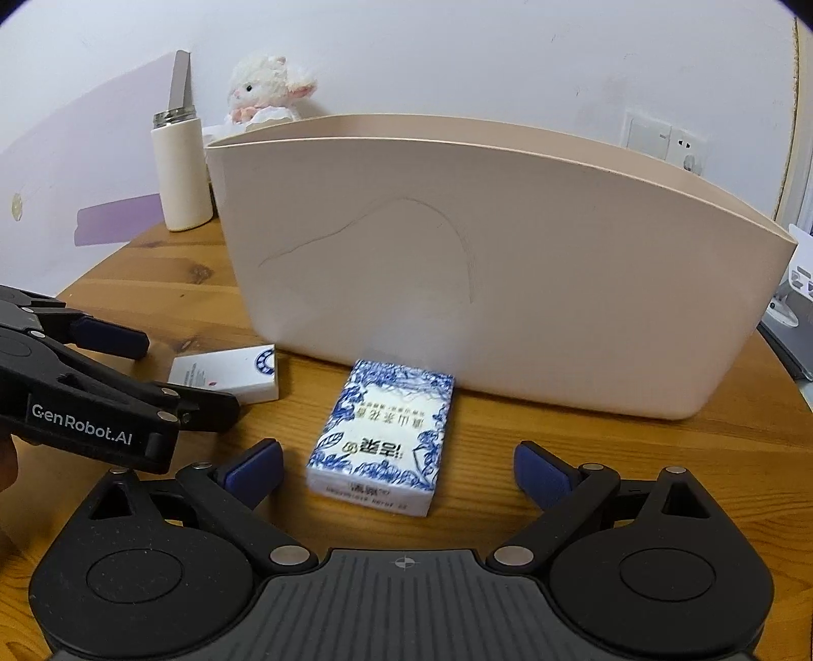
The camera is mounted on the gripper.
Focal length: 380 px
Operator: where is the floral packet @ (x=381, y=432) relative to the bin @ (x=488, y=265) in camera left/right, up/down, forward/back terms? [cm] Use signs: + is left and down and forward.
Robot: 4, 6, 1
Operator: Is the floral packet too wide to fit between the fingers when they open to 7 cm? (yes/no)
Robot: No.
Operator: To place the white box @ (x=229, y=374) at the bin @ (x=488, y=265), which direction across the image would it travel, left or right?
Robot: right
